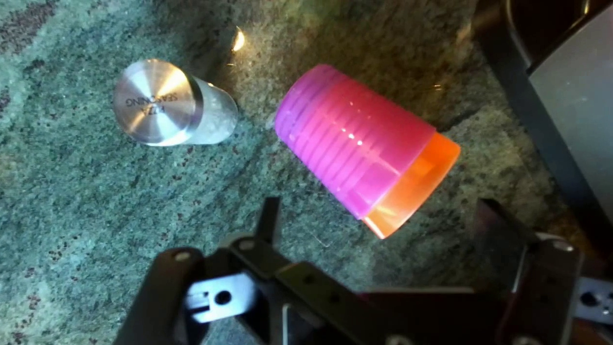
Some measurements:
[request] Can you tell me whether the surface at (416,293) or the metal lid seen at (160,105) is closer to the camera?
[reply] the surface at (416,293)
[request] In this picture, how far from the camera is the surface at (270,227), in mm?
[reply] around 130 mm
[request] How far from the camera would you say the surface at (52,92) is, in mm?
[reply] around 282 mm
